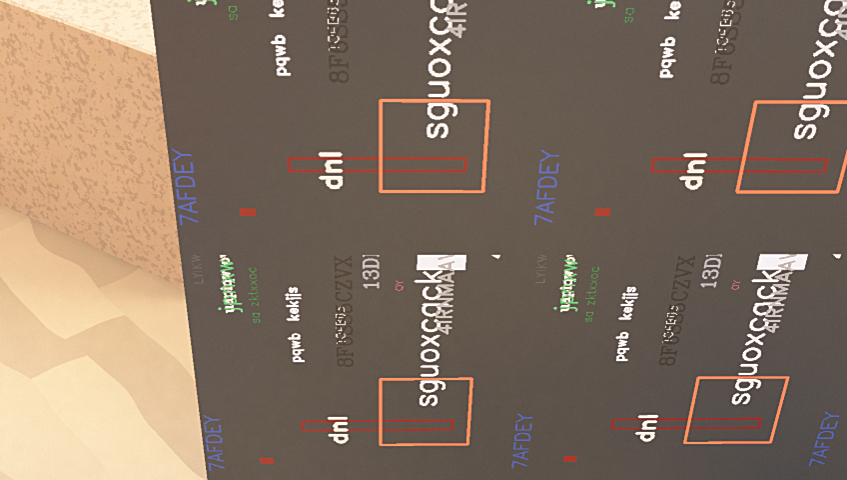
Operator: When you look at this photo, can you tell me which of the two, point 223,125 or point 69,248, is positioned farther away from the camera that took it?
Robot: Point 69,248.
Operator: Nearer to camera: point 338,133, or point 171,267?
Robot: Point 338,133 is nearer the lens.
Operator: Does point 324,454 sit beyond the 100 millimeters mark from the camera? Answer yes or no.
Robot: Yes
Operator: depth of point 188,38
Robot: Roughly 198 millimeters from the viewpoint.
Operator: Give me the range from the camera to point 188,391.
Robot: I'd say 376 millimeters.
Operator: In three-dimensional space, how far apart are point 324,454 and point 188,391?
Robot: About 131 millimeters.
